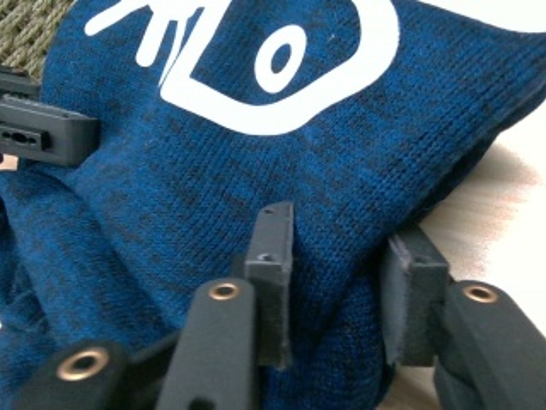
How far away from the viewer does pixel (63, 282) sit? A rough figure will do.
around 5 inches
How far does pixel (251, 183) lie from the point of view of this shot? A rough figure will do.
around 5 inches
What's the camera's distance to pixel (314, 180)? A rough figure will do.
around 4 inches
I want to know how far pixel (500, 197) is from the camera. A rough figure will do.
around 4 inches
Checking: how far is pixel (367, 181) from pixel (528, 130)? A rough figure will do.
around 3 inches
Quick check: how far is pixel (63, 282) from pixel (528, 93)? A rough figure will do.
around 5 inches
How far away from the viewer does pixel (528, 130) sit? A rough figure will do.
around 5 inches
